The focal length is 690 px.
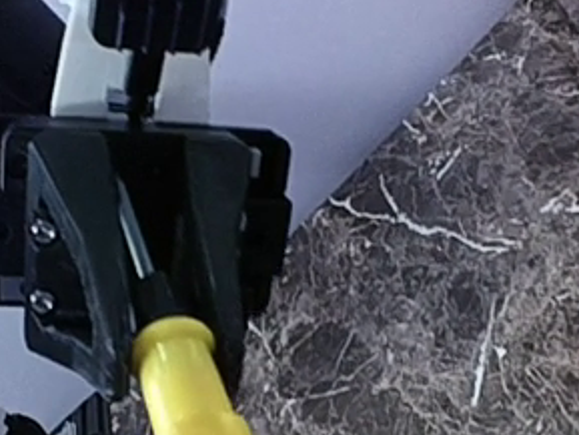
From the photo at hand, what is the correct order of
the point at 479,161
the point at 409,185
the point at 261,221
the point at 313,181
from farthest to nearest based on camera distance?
the point at 313,181 → the point at 409,185 → the point at 479,161 → the point at 261,221

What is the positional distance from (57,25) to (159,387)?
7.16 inches

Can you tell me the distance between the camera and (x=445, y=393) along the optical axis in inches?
17.88

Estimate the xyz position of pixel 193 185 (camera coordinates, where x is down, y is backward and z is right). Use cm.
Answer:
(-0.8, -17.7, -2.5)

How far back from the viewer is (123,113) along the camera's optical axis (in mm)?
212

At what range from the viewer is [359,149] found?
2.688 feet

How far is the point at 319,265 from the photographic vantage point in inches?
26.78

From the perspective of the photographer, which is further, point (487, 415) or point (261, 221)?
point (487, 415)

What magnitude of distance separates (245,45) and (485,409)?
1.565 ft

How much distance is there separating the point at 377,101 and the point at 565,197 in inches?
13.74

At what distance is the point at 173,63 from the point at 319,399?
1.300ft

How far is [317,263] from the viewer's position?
68.4 centimetres

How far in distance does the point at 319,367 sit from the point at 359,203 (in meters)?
0.198

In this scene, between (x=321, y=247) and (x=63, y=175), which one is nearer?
(x=63, y=175)

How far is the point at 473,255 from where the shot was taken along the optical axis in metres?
0.532

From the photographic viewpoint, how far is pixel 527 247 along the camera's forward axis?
0.493 meters

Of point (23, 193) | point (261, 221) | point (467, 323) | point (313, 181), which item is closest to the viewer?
point (23, 193)

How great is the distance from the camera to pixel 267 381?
23.73 inches

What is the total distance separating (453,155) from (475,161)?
0.036 m

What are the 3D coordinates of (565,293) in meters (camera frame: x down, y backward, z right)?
(0.051, -0.438, 0.187)

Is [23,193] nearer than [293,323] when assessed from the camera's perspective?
Yes

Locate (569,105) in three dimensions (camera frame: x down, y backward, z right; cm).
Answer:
(-9.6, -56.4, 24.7)

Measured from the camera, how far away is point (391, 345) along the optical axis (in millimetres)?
528
